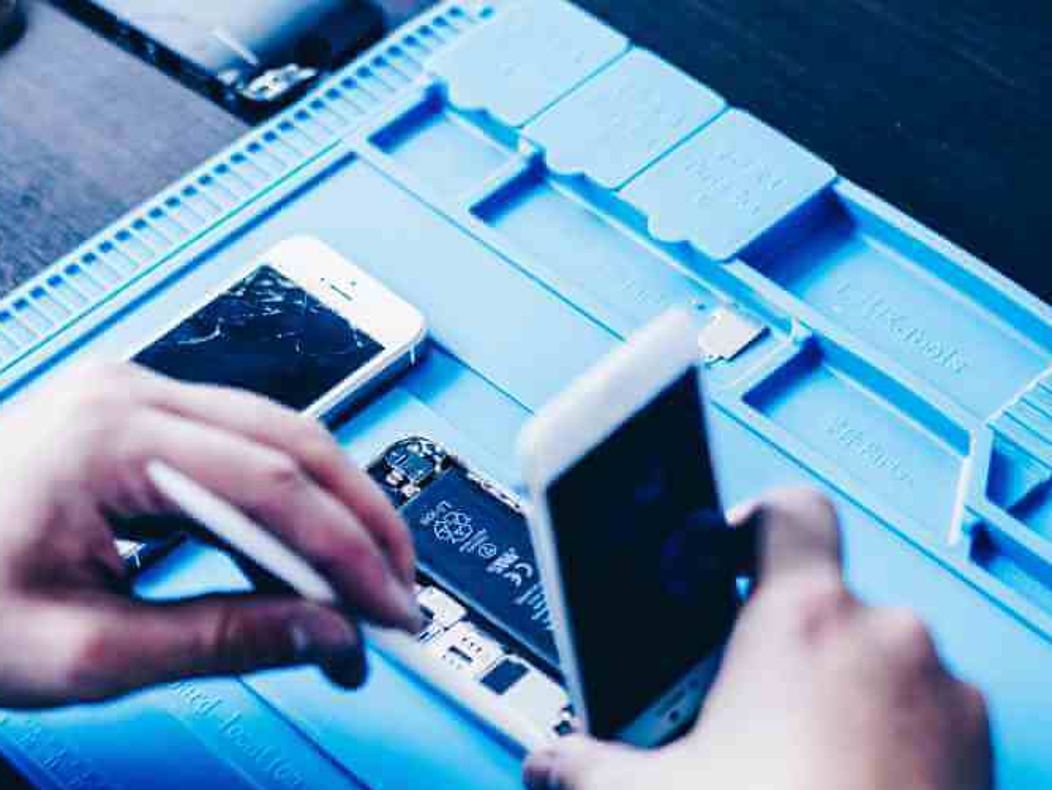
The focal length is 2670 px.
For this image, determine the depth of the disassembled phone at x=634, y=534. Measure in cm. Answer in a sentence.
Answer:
The depth is 64.0 cm.
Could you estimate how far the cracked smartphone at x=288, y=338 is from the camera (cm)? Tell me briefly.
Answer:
Maybe 75.4 cm.
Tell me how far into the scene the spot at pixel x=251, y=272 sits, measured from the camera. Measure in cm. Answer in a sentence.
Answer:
The depth is 77.0 cm.
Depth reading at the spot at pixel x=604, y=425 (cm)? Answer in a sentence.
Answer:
The spot at pixel x=604, y=425 sits about 62.2 cm away.
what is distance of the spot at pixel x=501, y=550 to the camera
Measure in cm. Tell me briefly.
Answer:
71.2 cm or so.
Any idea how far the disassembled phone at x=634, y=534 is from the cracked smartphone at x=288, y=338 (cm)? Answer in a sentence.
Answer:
That's roughly 15.7 cm.
